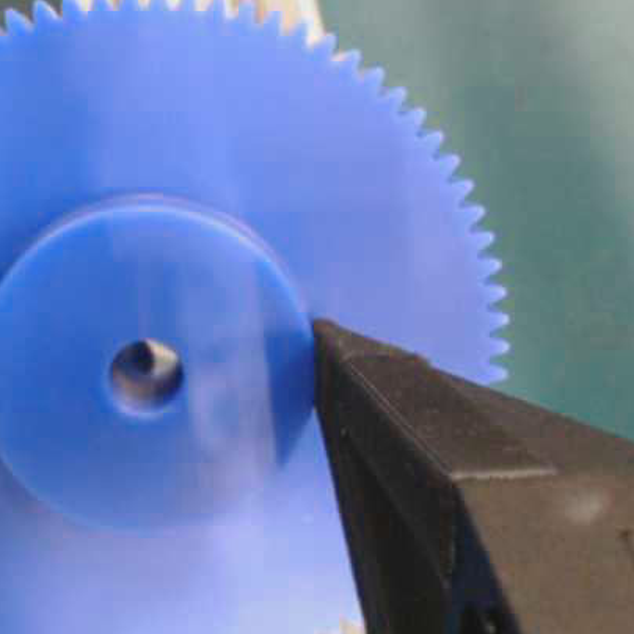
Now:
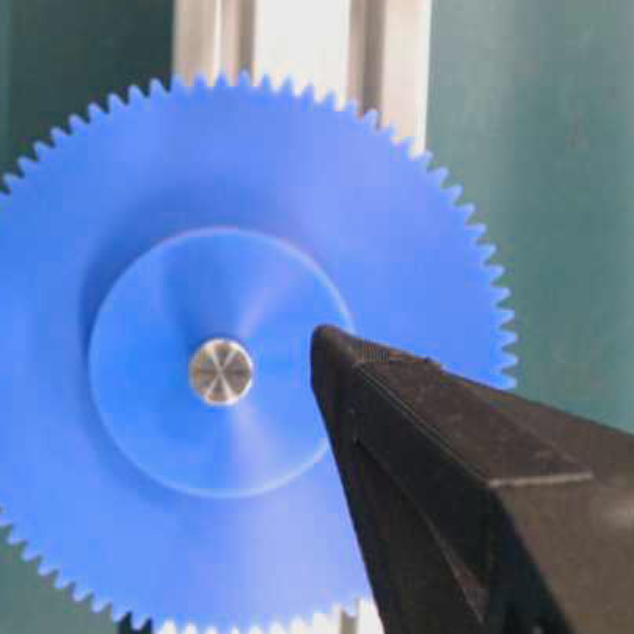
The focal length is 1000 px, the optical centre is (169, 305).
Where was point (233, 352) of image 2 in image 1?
moved
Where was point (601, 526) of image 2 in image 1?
on the gripper
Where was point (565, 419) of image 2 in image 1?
on the gripper
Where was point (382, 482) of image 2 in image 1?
on the gripper
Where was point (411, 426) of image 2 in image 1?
on the gripper
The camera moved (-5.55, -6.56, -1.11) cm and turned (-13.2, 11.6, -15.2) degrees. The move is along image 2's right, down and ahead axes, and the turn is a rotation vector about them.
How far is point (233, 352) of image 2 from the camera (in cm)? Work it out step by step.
In image 1: it moved, so can't triangulate
Estimated depth ~ 19.2 cm
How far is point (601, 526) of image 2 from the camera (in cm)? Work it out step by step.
In image 1: it moves with the camera, so can't triangulate
Estimated depth ~ 9.2 cm
